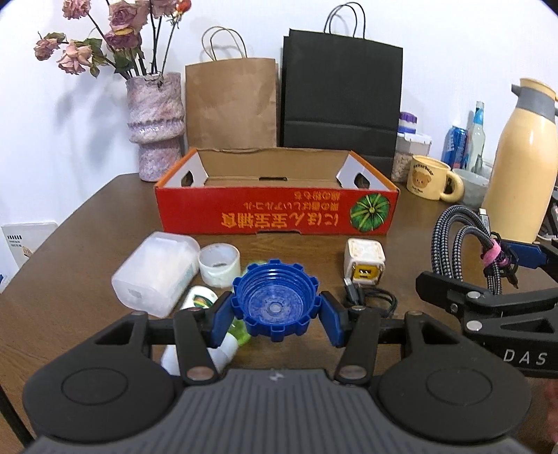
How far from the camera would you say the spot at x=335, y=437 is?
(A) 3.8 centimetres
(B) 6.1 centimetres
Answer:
A
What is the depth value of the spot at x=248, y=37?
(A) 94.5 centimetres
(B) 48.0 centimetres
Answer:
B
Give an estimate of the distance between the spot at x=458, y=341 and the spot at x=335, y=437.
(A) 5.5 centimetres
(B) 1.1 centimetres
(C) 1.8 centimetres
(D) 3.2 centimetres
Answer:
A
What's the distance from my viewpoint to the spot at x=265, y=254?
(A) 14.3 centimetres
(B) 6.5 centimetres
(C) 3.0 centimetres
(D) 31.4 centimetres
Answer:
D
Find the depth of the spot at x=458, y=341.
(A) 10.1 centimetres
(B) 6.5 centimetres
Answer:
B
